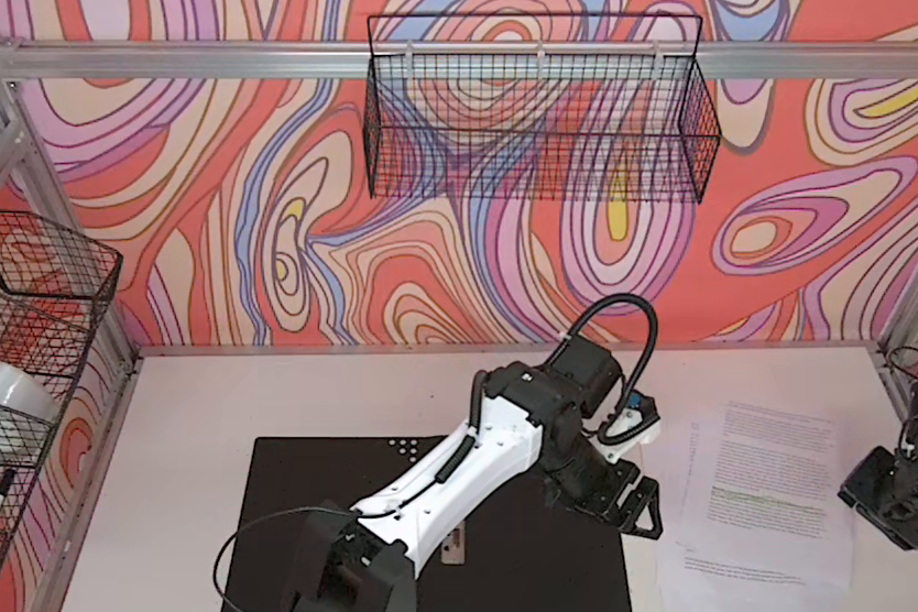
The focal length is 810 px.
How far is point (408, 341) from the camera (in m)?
1.268
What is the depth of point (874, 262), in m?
1.179
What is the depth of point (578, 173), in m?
1.066
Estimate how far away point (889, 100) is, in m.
0.989
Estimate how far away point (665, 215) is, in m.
1.120
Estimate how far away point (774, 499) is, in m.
1.064
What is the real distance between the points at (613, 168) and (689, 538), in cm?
49.0
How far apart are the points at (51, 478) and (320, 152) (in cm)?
55.6
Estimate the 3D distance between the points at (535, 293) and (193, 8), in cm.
57.8
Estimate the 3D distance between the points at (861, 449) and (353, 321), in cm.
75.9
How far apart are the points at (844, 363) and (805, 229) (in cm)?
23.8
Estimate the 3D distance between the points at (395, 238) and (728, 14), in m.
0.498
